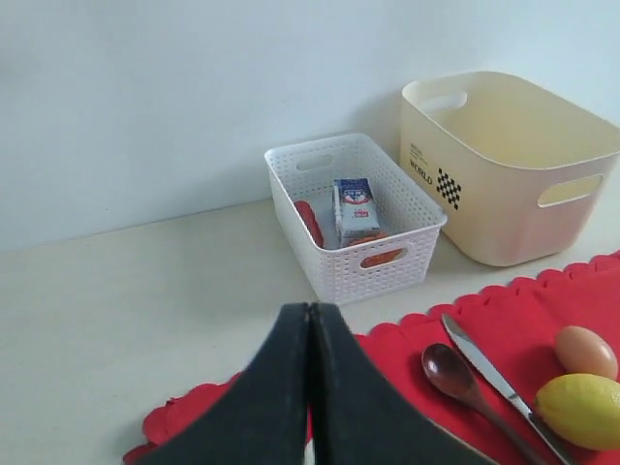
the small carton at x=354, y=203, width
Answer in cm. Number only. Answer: 5.0
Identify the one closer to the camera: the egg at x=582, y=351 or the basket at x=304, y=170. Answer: egg
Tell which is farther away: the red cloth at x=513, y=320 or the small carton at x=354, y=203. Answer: small carton
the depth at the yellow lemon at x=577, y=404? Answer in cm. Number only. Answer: 36.6
